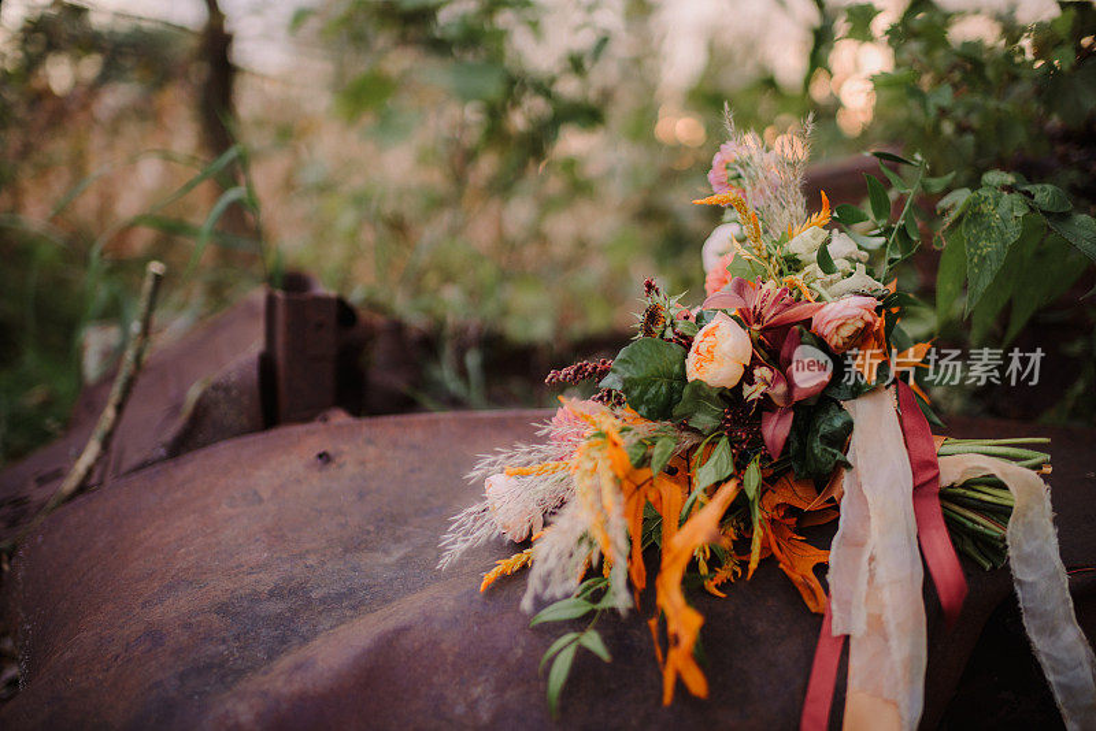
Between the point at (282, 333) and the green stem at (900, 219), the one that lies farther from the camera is the point at (282, 333).
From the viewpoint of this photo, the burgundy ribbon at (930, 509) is 0.478 meters away.
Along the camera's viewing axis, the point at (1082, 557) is 0.496 meters out.
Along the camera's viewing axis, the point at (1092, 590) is 0.483 meters out.
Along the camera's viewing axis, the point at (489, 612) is 0.459 meters out.
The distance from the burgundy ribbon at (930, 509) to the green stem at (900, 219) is 0.217 meters.
